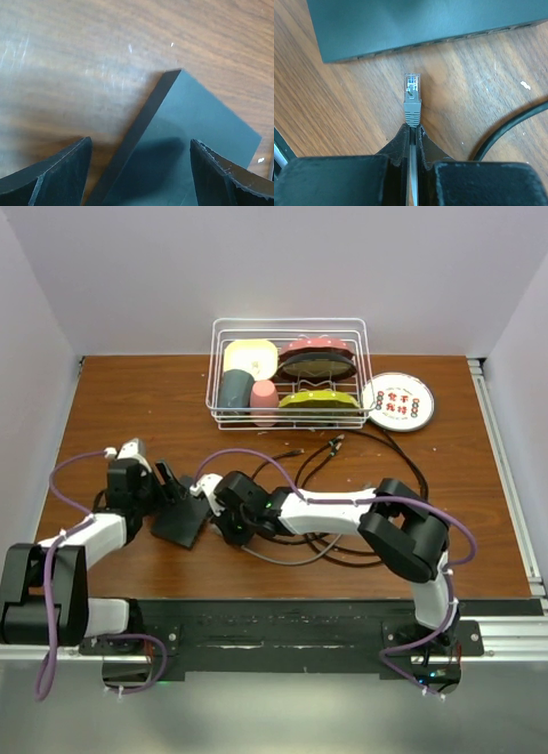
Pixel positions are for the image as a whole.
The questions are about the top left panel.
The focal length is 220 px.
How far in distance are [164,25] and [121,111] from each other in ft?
0.245

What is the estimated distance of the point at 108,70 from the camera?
0.160 metres

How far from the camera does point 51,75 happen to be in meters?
0.147

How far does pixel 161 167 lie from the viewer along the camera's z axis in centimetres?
15.0

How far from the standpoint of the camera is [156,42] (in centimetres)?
17.2

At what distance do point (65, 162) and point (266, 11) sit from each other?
22.7cm

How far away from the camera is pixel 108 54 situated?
0.159 meters

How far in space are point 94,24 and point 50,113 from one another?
0.218 feet

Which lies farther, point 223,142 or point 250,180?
point 223,142

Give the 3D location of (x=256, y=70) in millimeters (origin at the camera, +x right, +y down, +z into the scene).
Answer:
(116, -32, 210)

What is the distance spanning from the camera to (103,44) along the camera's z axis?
0.158 metres

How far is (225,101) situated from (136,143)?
10.1 centimetres

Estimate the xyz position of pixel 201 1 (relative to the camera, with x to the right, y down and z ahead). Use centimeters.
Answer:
(5.4, -8.5, 18.4)

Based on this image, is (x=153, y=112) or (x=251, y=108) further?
(x=251, y=108)

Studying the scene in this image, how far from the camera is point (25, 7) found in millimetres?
141

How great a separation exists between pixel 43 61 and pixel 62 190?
0.083 m

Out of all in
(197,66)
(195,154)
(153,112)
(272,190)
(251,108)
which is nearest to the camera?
(272,190)

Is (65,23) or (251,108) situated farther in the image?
(251,108)

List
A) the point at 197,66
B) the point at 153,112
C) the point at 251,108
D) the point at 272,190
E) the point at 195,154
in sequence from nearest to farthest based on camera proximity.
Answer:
the point at 272,190 < the point at 195,154 < the point at 153,112 < the point at 197,66 < the point at 251,108

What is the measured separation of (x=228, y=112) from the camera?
6.64 inches

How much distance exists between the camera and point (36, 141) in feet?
0.479

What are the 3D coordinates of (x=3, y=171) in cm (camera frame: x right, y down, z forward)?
(-8.1, 4.2, 14.0)

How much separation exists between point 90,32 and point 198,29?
0.294 feet
